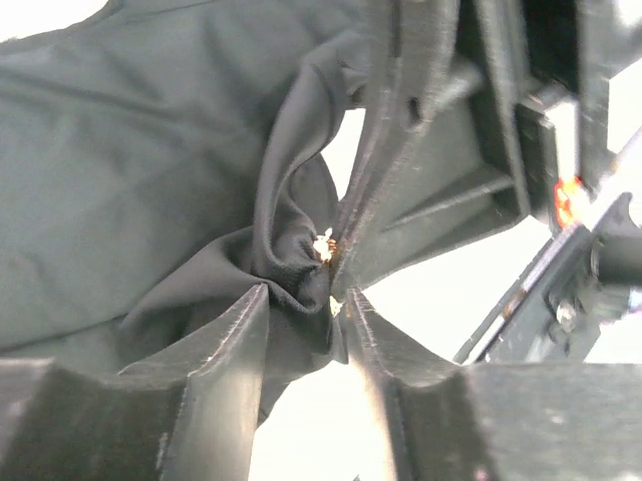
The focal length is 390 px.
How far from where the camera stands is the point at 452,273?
35.8cm

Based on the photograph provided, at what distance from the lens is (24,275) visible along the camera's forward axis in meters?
0.21

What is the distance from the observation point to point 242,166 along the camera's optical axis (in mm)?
265

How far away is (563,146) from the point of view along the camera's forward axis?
0.374ft

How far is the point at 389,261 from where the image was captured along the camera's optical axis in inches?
6.08

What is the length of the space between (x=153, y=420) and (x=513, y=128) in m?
0.12

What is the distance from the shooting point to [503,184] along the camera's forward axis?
5.30 inches

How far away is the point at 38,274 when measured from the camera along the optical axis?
212 millimetres

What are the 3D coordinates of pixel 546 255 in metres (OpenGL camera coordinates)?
(0.240, -0.010, -0.420)

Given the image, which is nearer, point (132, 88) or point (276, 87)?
point (132, 88)

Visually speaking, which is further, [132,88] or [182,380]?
[132,88]

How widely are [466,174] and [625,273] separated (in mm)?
384

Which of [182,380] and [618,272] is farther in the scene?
[618,272]

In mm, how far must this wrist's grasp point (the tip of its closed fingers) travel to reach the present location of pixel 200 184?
139

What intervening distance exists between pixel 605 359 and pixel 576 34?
51.1 cm

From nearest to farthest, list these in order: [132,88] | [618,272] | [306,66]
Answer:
1. [132,88]
2. [306,66]
3. [618,272]

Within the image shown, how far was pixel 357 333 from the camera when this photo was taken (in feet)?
0.33

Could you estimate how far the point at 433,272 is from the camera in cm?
34.7

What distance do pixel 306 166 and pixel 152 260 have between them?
0.379ft

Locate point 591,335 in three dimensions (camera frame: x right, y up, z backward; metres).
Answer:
(0.315, -0.106, -0.458)

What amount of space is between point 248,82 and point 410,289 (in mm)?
206

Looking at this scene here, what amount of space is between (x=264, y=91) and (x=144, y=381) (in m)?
0.24

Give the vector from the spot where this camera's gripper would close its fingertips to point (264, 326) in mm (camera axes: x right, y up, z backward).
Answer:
(-15, -10, 10)

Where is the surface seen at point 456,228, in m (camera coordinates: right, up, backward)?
(0.053, 0.006, -0.155)

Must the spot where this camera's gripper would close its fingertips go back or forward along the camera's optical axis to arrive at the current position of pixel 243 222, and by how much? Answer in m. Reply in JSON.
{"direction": "forward", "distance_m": 0.118}

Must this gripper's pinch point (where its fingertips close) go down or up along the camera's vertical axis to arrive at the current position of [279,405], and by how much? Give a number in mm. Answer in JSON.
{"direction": "down", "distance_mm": 98}

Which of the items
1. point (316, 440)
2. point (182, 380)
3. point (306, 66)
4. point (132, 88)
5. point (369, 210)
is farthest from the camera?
point (316, 440)
